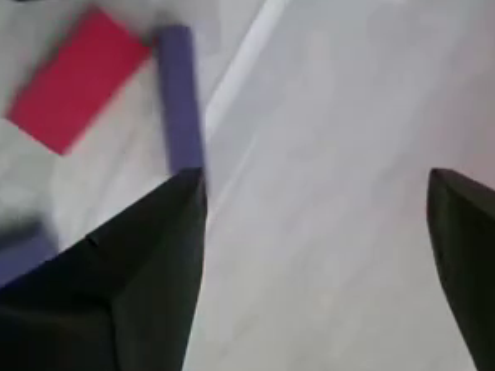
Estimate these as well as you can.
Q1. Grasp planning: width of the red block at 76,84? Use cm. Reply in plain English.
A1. 2.9cm, roughly.

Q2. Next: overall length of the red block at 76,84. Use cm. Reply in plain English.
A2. Approximately 6.0cm.

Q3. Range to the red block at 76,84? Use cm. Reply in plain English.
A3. Its depth is about 22.7cm.

